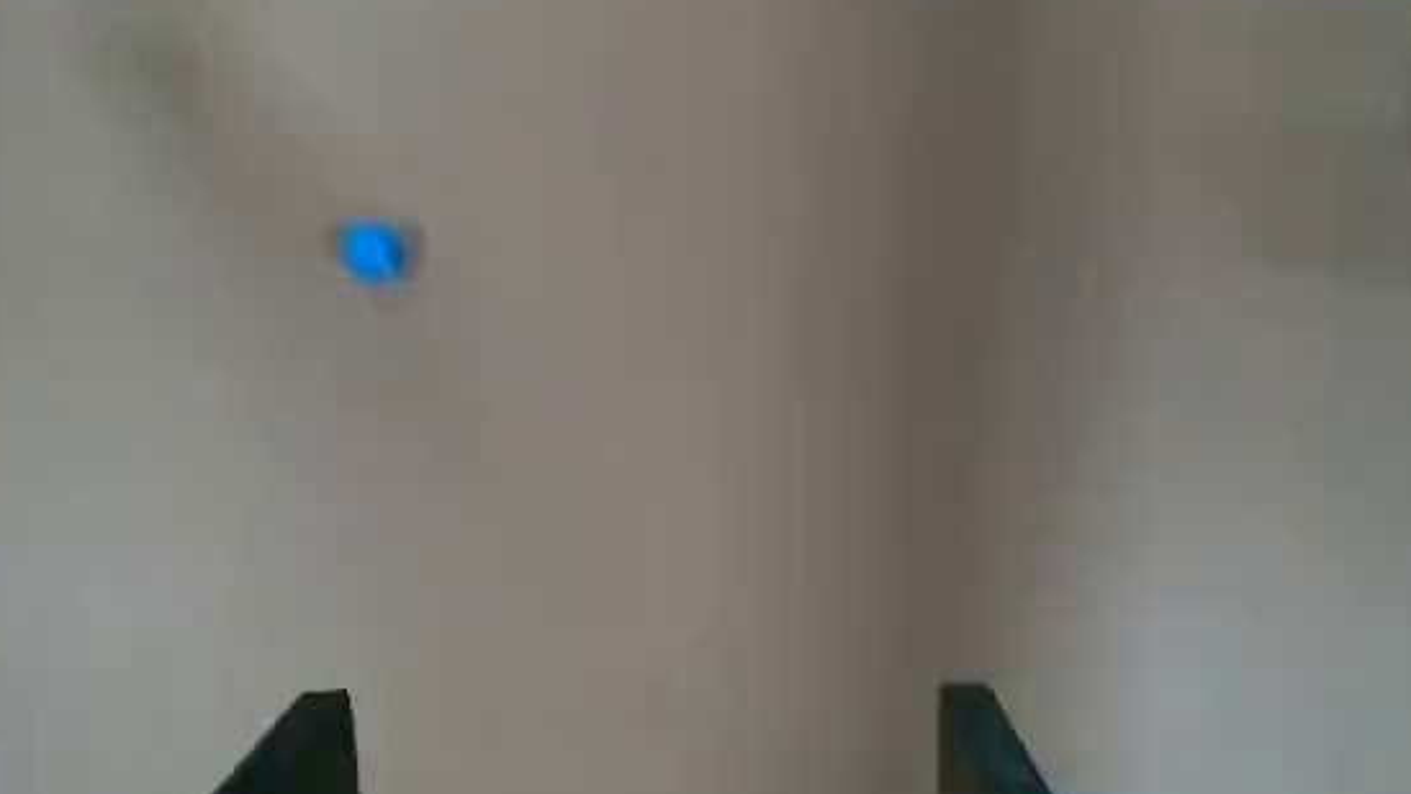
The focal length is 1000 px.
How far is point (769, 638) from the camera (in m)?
0.490
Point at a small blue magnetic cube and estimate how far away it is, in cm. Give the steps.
Pixel: (373, 247)
Opposite edges: (340, 250), (407, 250)
Size in pixels = 407 - 340 = 67 px
True size: about 3.0 cm
Distance = focal length * true size / size in pixels = 1000 * 3.0 / 67 = 44.8 cm
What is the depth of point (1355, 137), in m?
0.531
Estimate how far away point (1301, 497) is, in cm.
51.5
